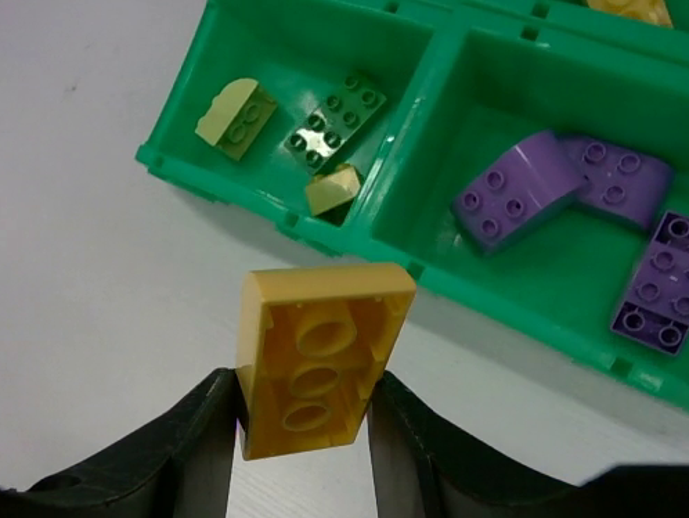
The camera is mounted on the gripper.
Tap the yellow studded plastic brick @ (240, 112) on its side nearest the purple brick @ (531, 182). Does it scoot right or left as the camera sees it?
A) left
B) right
A
If the image were rotated by 180 degrees, would the purple brick @ (531, 182) lie to the right or left of the yellow studded plastic brick @ (240, 112)?
A) left
B) right
A
